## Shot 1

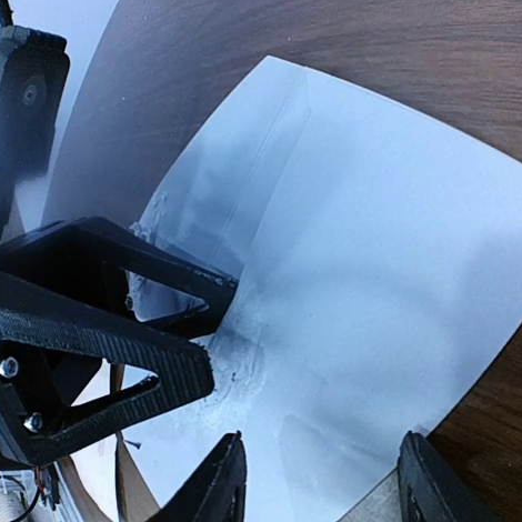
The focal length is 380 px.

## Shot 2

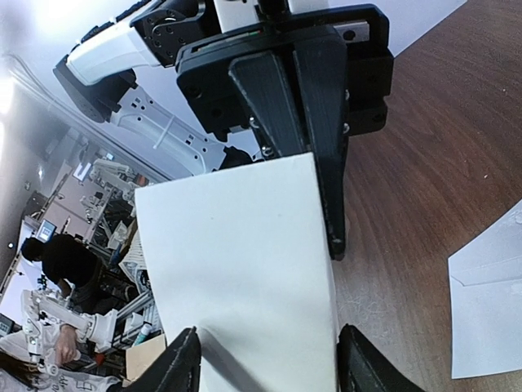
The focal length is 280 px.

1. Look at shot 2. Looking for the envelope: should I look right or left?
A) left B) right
B
